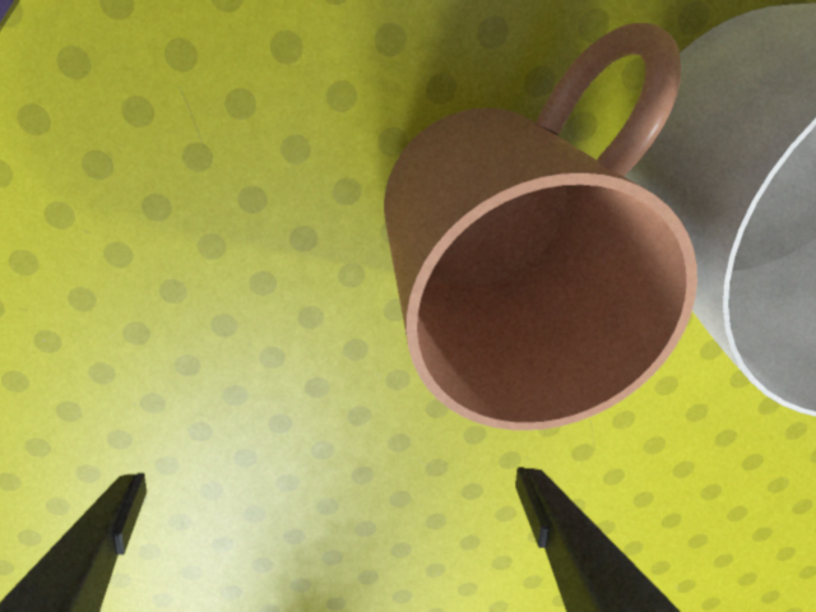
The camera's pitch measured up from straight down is 31°.
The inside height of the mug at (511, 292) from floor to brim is 9.0 cm.
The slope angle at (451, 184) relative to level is 86°.
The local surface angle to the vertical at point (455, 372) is 4°.
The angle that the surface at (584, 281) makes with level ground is 86°.
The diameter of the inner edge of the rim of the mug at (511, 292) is 8.6 cm.
